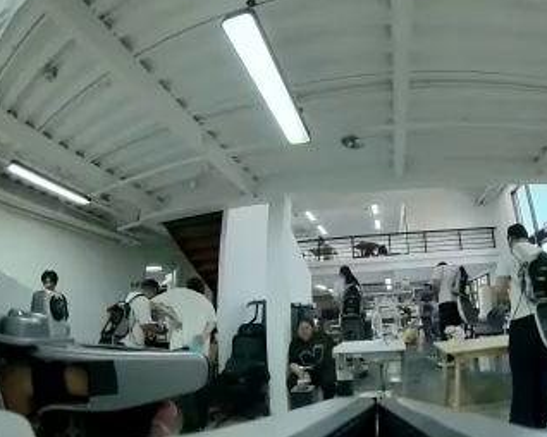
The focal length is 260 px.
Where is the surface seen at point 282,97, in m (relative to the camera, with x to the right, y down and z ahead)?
(0.027, -0.799, 1.750)

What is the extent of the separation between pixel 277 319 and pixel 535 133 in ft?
10.575

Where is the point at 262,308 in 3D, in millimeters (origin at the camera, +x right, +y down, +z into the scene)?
(-172, 1061, 3096)

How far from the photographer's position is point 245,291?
3.250 meters

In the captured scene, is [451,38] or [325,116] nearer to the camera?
[451,38]

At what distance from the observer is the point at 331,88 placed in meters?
1.892

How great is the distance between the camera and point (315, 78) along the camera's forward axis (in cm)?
183.5

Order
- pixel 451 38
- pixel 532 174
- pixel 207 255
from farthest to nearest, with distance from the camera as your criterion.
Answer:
pixel 207 255 → pixel 532 174 → pixel 451 38

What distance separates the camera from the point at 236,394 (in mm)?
2304

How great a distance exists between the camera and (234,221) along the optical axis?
3.603 meters

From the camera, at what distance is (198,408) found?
203.1 centimetres

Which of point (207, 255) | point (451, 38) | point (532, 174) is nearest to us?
point (451, 38)

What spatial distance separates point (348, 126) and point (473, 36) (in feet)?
4.020

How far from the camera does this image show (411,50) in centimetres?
143.4

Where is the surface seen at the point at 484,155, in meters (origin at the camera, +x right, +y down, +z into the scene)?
(2.086, -0.777, 2.121)

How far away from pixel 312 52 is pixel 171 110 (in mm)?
1216

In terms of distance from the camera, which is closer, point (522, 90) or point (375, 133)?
point (522, 90)

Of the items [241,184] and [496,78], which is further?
[241,184]

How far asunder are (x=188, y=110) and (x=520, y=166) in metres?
3.296

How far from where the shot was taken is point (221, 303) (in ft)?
10.520

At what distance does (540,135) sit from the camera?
1599 millimetres

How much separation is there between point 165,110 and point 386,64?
5.541 ft

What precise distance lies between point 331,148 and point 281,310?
5.645ft
